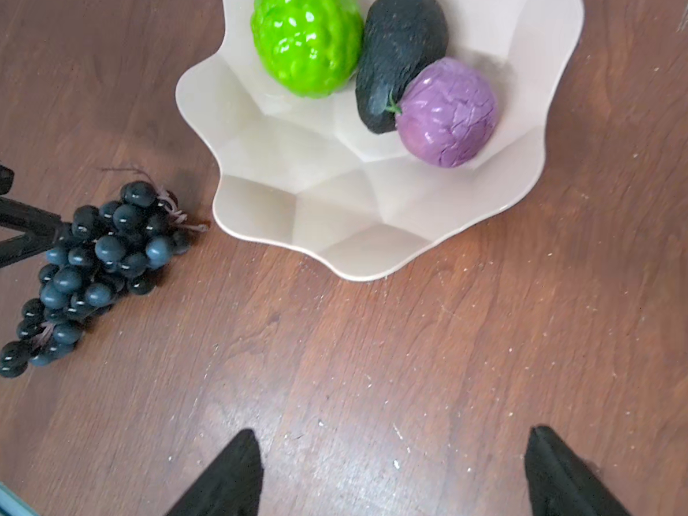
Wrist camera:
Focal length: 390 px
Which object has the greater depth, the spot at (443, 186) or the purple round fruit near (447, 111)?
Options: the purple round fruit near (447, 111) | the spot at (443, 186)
the spot at (443, 186)
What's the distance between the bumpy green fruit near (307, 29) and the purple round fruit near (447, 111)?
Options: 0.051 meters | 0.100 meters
0.100 meters
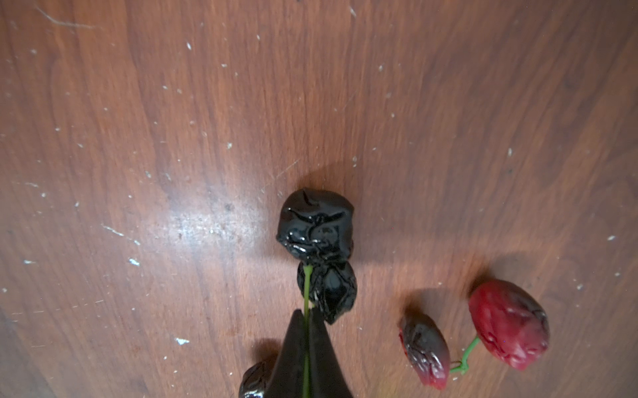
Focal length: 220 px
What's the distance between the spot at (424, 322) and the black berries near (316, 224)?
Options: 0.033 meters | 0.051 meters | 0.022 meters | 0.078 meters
0.078 meters
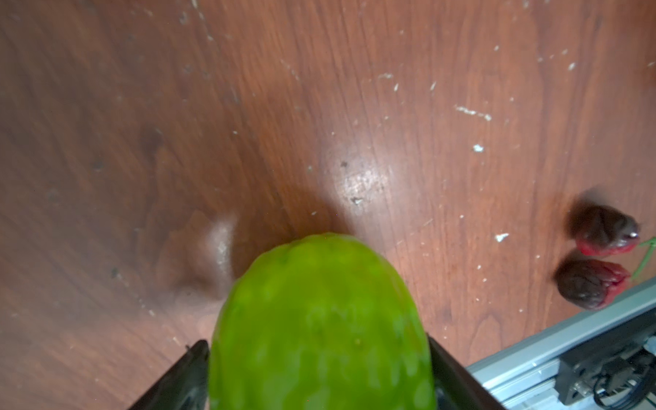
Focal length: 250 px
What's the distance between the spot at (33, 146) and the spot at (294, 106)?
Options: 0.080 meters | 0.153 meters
0.080 meters
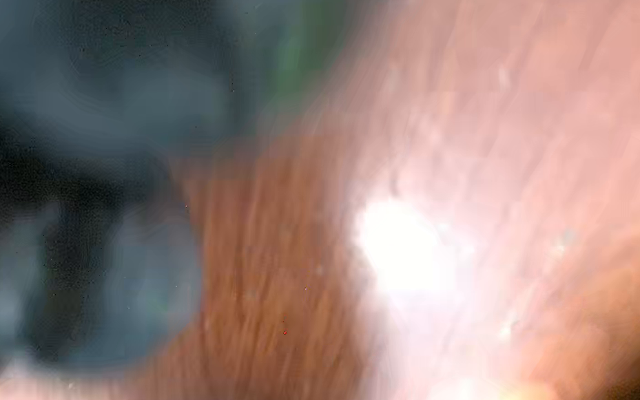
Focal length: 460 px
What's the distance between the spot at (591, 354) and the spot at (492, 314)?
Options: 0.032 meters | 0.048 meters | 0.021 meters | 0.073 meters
0.032 meters
